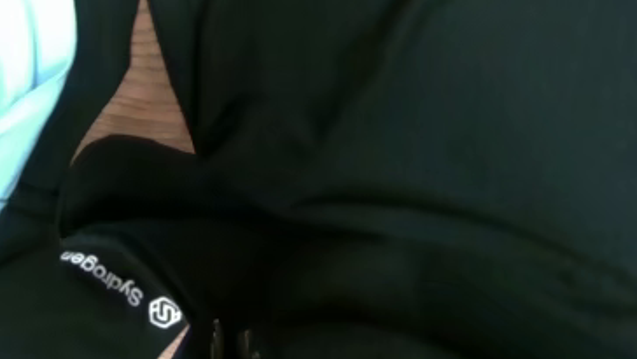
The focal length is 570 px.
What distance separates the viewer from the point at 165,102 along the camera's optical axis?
12.08 inches

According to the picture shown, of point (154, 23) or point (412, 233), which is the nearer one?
point (154, 23)

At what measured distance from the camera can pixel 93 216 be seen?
0.994 ft

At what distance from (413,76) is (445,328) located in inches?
5.70

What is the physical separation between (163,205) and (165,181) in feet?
0.04

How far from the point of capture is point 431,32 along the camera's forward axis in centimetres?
30.9

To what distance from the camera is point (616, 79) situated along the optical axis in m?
0.32

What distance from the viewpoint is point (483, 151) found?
1.062ft

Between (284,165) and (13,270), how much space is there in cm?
16.4

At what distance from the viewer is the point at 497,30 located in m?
0.31

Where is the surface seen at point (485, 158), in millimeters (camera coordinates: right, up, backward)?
(89, 12, -325)

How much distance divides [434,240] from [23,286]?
0.765 feet

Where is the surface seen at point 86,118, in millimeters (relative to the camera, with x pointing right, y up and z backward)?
(-130, 34, -303)

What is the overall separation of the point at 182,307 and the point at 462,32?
21.2cm

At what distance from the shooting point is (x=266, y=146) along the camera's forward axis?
31.4 centimetres

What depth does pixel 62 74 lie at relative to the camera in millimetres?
287

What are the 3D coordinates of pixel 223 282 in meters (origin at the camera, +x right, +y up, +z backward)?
(-0.054, -0.057, -0.316)

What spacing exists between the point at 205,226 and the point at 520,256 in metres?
0.18

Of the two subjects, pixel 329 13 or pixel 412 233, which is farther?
pixel 412 233

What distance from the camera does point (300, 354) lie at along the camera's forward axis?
0.33 m
